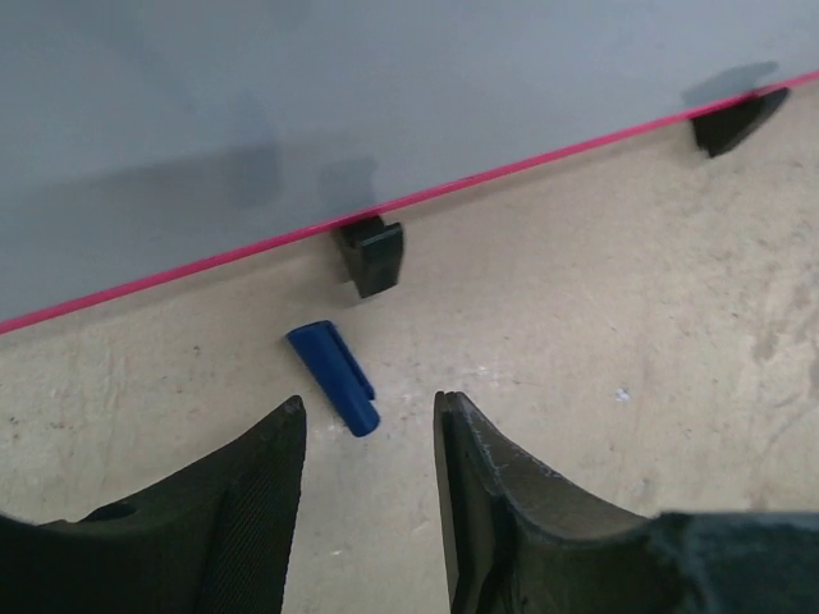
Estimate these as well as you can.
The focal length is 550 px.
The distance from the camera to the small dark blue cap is 17 cm.
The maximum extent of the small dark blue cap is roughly 4 cm.
